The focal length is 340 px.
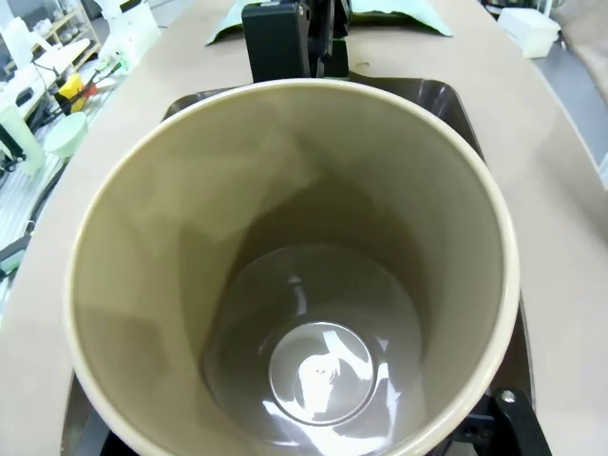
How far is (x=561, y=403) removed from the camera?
15.7 centimetres

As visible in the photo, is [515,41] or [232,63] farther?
[515,41]

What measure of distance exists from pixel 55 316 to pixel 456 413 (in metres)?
0.308

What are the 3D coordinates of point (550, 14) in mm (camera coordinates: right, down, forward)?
(2101, -1925, 2000)

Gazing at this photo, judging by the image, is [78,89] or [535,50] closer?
[78,89]

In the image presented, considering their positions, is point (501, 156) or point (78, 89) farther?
point (78, 89)

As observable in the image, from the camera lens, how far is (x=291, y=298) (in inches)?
6.42

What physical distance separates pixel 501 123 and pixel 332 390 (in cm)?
29.2

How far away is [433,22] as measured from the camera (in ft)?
1.334

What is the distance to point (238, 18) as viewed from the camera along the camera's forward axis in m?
0.434

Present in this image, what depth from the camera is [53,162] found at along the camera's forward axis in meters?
0.597

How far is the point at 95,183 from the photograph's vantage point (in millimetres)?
318

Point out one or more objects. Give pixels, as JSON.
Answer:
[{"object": "cup", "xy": [295, 275]}]

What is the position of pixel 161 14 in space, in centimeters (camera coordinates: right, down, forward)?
(-160.0, -241.4, 297.5)

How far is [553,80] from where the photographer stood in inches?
68.80

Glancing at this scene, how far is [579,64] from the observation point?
187.4cm

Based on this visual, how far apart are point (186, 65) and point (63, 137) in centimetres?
35.5

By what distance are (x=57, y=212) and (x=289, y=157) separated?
31.9 cm
